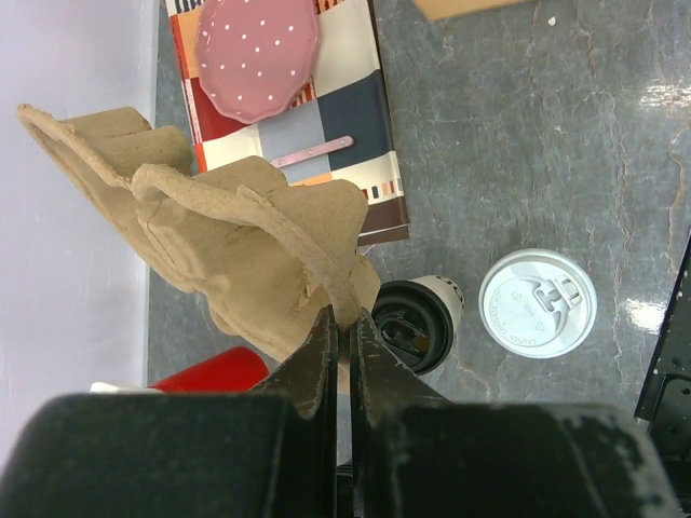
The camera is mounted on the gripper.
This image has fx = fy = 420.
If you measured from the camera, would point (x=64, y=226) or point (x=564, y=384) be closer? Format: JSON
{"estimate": "point (x=564, y=384)"}
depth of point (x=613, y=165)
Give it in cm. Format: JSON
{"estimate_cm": 38.4}
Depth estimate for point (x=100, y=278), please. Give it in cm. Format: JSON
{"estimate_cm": 67.7}
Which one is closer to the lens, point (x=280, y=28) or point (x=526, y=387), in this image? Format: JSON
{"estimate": "point (x=526, y=387)"}
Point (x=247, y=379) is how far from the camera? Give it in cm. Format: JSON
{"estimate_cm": 58.4}
